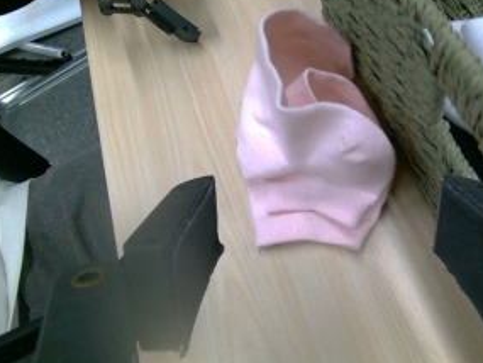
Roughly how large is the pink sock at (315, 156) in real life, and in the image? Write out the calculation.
Real size ≈ 12.0 cm
Opposite edges: (312, 240), (320, 23)
Apparent size = √((320 - 312)² + (240 - 23)²) = 217 px
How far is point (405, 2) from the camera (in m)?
0.12
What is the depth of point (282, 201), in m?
0.22
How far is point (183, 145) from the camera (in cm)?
26.4
